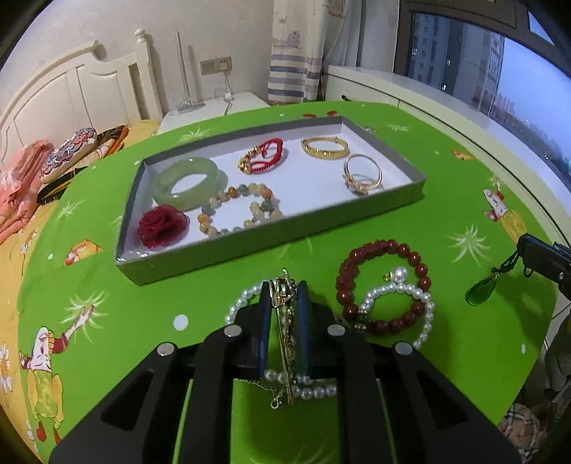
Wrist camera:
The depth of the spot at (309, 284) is 15 cm.
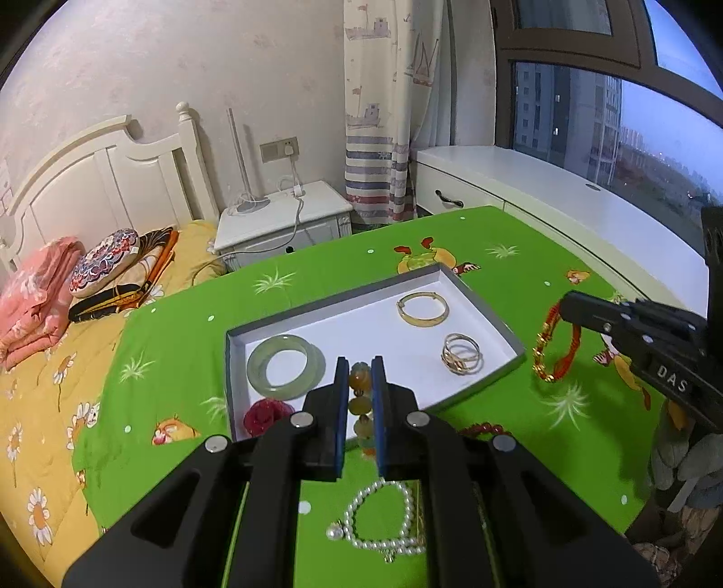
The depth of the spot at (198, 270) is 81 cm.
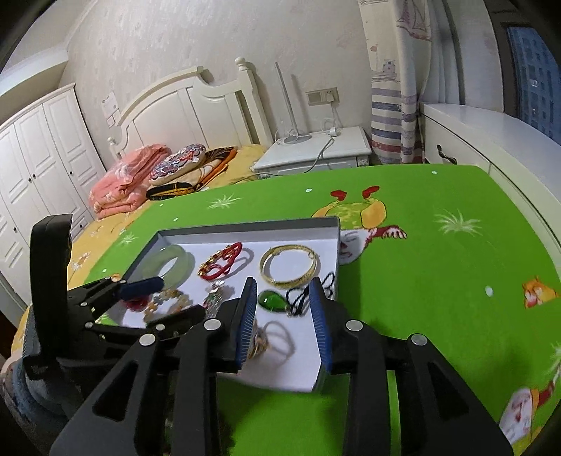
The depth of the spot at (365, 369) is 5 cm.
